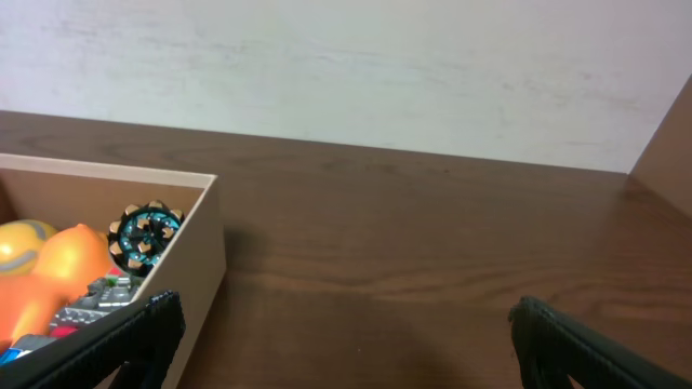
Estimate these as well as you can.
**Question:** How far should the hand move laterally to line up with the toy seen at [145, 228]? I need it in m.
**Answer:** It comes to 0.13 metres left.

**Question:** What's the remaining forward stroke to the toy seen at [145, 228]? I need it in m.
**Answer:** About 0.12 metres, forward only.

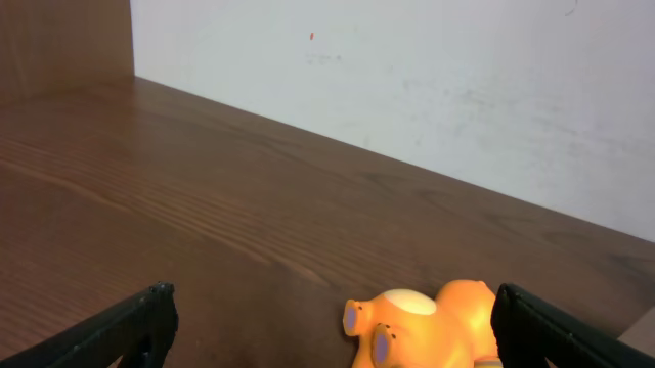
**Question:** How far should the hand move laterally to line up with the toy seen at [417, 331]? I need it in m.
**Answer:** It comes to 0.06 metres right.

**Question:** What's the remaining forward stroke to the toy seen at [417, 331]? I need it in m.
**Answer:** About 0.08 metres, forward only.

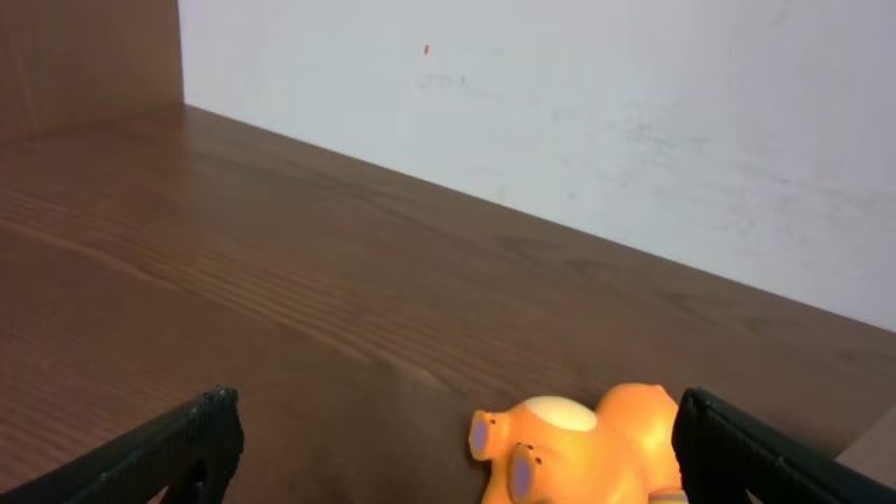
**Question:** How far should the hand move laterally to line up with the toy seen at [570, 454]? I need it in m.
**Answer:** It comes to 0.06 metres right.

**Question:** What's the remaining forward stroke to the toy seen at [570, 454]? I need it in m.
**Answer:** About 0.08 metres, forward only.

